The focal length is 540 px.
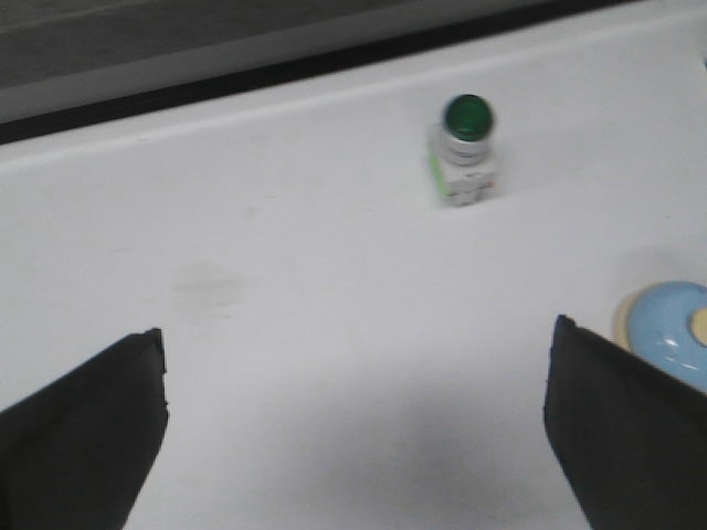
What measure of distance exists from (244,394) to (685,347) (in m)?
0.230

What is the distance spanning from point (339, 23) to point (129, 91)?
140 millimetres

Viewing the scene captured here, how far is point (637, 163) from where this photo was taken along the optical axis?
0.341m

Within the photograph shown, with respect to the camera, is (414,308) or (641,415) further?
(414,308)

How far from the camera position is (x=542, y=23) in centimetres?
37.8

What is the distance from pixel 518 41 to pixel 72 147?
0.305m

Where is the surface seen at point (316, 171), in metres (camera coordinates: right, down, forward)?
(-0.024, -0.044, 0.347)

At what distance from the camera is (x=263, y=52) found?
0.335m

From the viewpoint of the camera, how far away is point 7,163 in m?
0.351

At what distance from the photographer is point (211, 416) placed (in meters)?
0.299

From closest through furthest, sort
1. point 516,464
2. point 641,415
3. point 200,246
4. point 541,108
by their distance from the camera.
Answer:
1. point 641,415
2. point 516,464
3. point 200,246
4. point 541,108

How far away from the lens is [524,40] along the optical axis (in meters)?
0.373

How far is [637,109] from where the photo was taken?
1.160ft

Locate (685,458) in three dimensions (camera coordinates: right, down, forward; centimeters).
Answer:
(4.1, 2.7, 6.7)

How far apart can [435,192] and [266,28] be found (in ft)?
0.455

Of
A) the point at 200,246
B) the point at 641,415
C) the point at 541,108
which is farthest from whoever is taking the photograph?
the point at 541,108

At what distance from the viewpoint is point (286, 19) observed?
0.988 feet

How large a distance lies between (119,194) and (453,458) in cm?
25.3

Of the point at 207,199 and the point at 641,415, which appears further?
the point at 207,199

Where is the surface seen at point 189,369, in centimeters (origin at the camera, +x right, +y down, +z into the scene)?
(-9.3, 7.3, 30.8)

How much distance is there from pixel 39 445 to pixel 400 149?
30.5 cm

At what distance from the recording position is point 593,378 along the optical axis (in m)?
0.087

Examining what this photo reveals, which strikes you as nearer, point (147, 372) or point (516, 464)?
point (147, 372)
